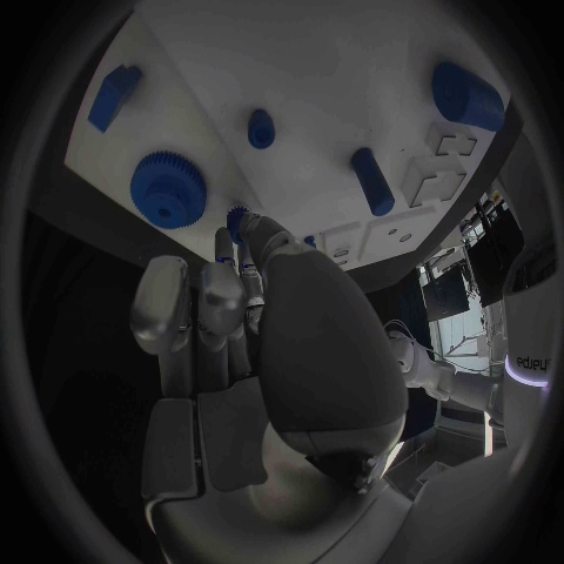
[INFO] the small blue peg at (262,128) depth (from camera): 5.8cm
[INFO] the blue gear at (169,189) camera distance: 8.4cm
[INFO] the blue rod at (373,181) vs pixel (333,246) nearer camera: the blue rod at (373,181)
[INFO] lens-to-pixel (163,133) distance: 6.5cm
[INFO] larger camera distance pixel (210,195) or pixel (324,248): pixel (324,248)
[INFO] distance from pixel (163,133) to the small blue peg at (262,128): 6.6cm
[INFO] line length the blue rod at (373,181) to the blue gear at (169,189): 13.0cm
